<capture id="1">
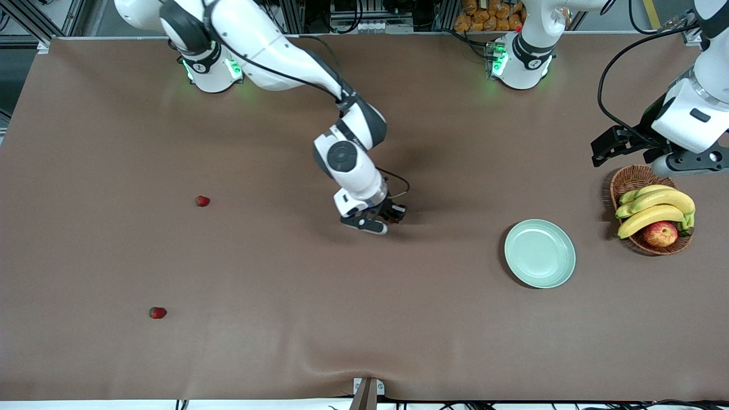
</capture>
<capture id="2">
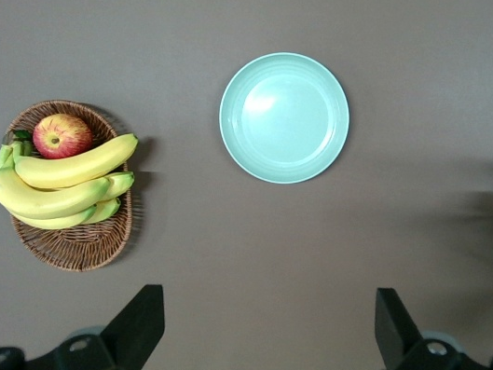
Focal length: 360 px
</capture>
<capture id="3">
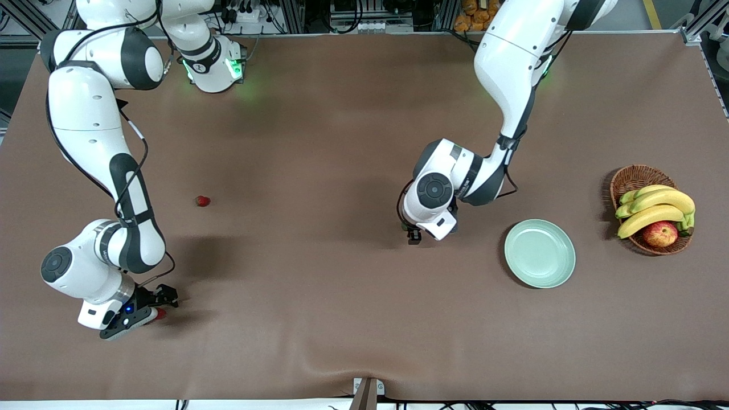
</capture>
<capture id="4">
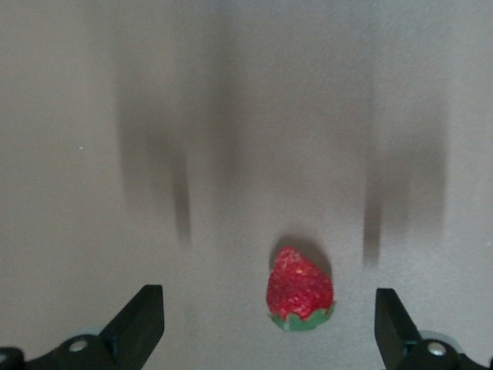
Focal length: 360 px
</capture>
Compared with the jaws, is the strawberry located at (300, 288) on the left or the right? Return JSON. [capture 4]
{"estimate": "right"}
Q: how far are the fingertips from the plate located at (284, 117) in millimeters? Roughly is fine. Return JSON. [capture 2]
{"estimate_mm": 429}
